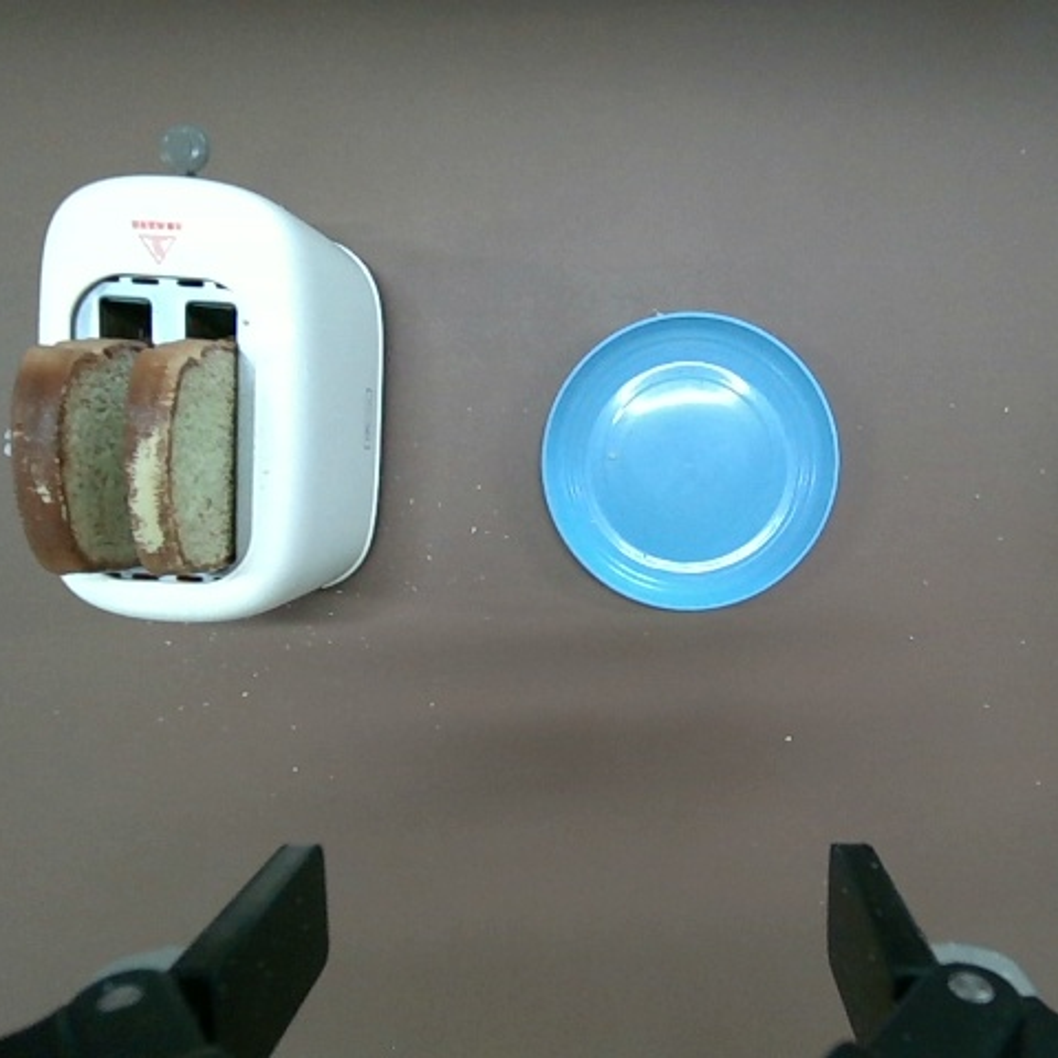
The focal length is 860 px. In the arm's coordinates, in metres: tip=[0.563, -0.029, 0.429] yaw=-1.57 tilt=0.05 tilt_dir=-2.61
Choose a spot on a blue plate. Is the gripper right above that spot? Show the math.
Blue plate: at (693, 461)
Going straight down, the gripper lands at: (602, 547)
Error right in the image ≈ 0.063 m
Error up in the image ≈ 0.057 m
Image right, in the arm's axes = (cos(yaw), sin(yaw)) = (cos(-1.57), sin(-1.57)) = (0.001, -1.000)
Image up, in the arm's axes = (-sin(yaw), cos(yaw)) = (1.000, 0.001)
Move = error right · image right + error up · image up = 0.063 · (0.001, -1.000) + 0.057 · (1.000, 0.001) = (0.057, -0.063) m
Target = tip + move = (0.563, -0.029) + (0.057, -0.063) = (0.620, -0.092) m
Distance to move = √(0.057² + (-0.063)²) = 0.085 m
Lined up (within 0.02 m)? 0.085 ≥ 0.02, so no
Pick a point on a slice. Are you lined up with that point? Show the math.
Slice: at (181, 391)
Going straight down, the gripper lands at: (602, 547)
Error right in the image ≈ -0.175 m
Error up in the image ≈ 0.101 m
Image right, in the arm's axes = (cos(yaw), sin(yaw)) = (cos(-1.57), sin(-1.57)) = (0.001, -1.000)
Image up, in the arm's axes = (-sin(yaw), cos(yaw)) = (1.000, 0.001)
Move = error right · image right + error up · image up = -0.175 · (0.001, -1.000) + 0.101 · (1.000, 0.001) = (0.101, 0.175) m
Target = tip + move = (0.563, -0.029) + (0.101, 0.175) = (0.664, 0.146) m
Distance to move = √(0.101² + 0.175²) = 0.202 m
Lined up (within 0.02 m)? 0.202 ≥ 0.02, so no
